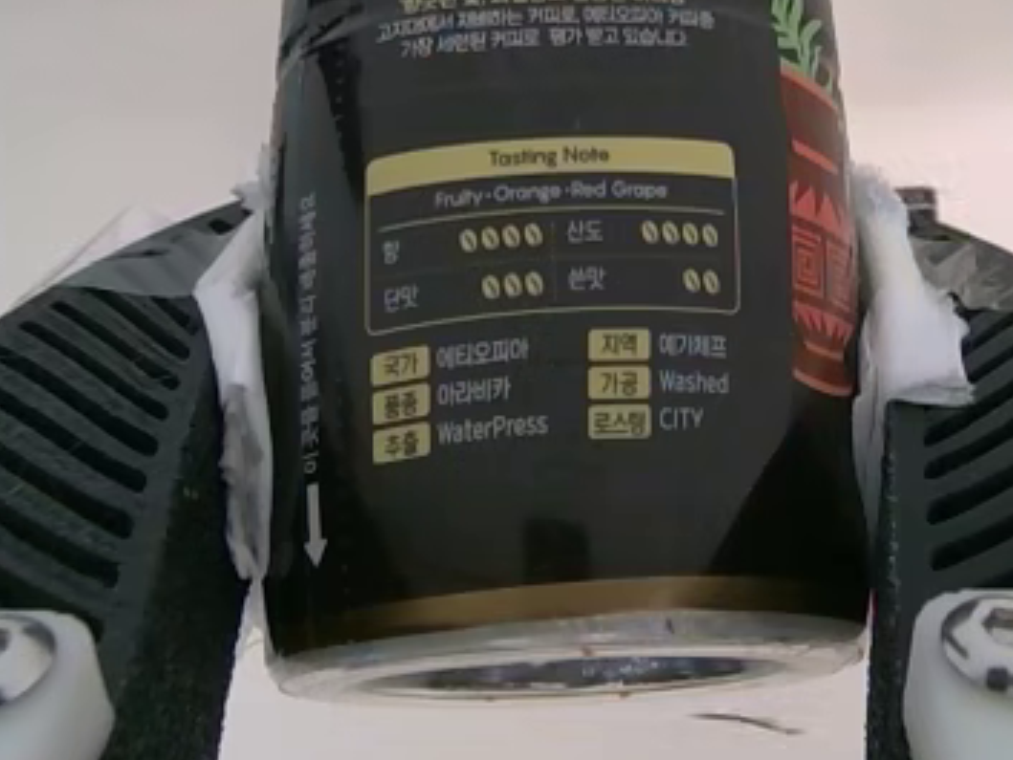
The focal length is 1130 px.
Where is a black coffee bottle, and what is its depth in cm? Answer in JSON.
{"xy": [561, 101], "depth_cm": 9.6}
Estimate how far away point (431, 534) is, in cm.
8.8
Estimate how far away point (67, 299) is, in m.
0.095
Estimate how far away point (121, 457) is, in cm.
8.2
